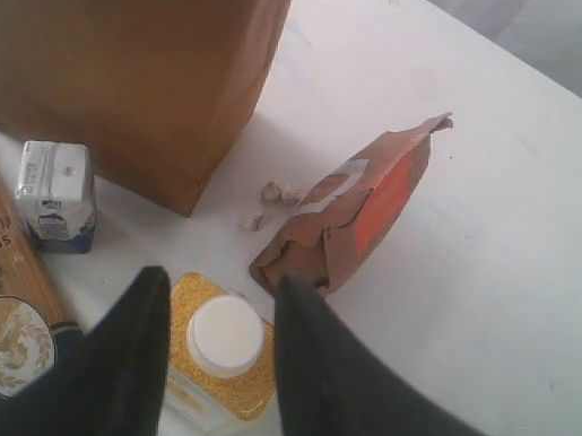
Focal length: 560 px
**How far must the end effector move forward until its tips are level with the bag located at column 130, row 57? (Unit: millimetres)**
207

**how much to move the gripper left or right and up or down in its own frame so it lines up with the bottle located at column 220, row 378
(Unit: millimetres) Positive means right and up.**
[-2, -130]

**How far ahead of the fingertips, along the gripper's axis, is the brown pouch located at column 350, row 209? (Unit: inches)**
8.4

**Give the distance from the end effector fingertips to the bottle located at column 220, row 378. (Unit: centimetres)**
18.5

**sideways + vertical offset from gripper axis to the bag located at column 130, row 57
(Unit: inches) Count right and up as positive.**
[-2.0, 0.9]

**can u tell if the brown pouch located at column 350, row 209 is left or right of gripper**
right

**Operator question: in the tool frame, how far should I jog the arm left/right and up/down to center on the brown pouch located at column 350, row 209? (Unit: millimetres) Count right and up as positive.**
[79, -72]

